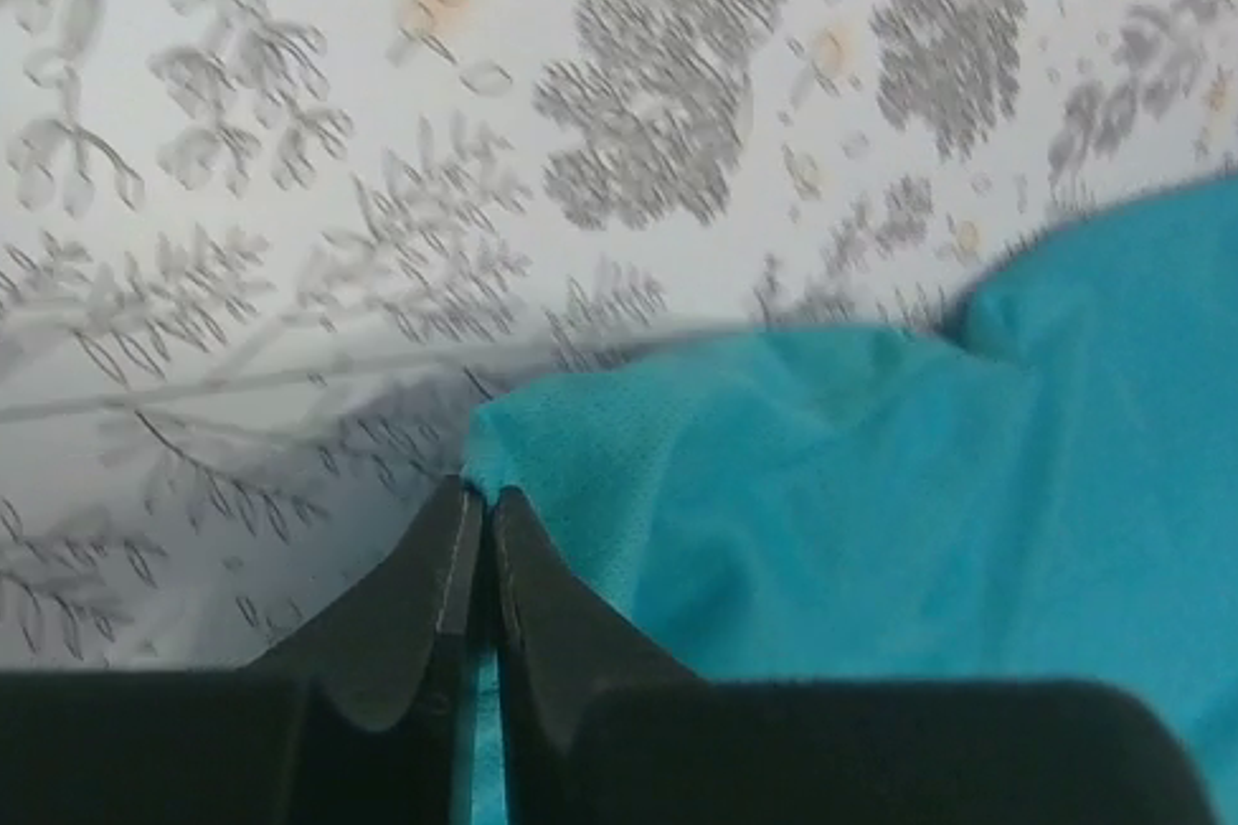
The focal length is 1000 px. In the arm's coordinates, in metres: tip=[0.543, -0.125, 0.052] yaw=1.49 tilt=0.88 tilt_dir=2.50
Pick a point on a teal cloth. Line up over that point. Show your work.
Teal cloth: at (1064, 486)
Where the gripper would land: (380, 455)
Offset right in the image ≈ 0.213 m
Offset up in the image ≈ -0.034 m
Image right, in the arm's axes = (cos(yaw), sin(yaw)) = (cos(1.49), sin(1.49)) = (0.081, 0.997)
Image up, in the arm's axes = (-sin(yaw), cos(yaw)) = (-0.997, 0.081)
Move = offset right * image right + offset up * image up = 0.213 * (0.081, 0.997) + (-0.034) * (-0.997, 0.081) = (0.051, 0.210) m
Goal = tip + move = (0.543, -0.125) + (0.051, 0.210) = (0.594, 0.085) m
Distance to move = sqrt(0.051^2 + 0.210^2) = 0.216 m
Lined up before moving (within 0.02 m)? 0.216 >= 0.02, so no
